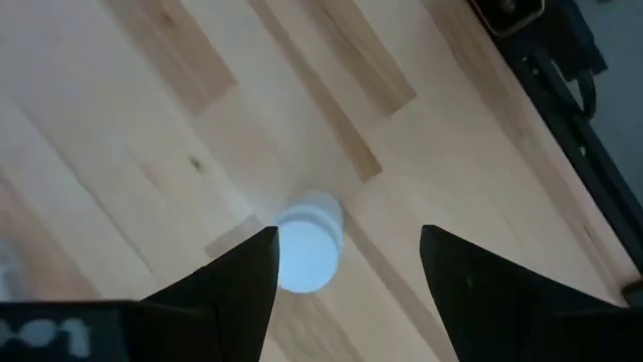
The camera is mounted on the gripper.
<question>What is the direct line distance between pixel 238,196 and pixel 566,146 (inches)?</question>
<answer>Approximately 8.3 inches.</answer>
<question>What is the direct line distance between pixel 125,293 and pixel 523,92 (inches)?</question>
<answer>Approximately 12.0 inches.</answer>
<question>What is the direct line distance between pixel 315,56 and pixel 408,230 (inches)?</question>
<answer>Approximately 5.0 inches.</answer>
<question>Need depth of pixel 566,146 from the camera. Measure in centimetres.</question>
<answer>Close to 20.0 centimetres.</answer>
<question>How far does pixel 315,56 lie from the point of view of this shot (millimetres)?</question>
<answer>About 203 millimetres.</answer>
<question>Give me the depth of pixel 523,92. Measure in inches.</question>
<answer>It's about 7.8 inches away.</answer>
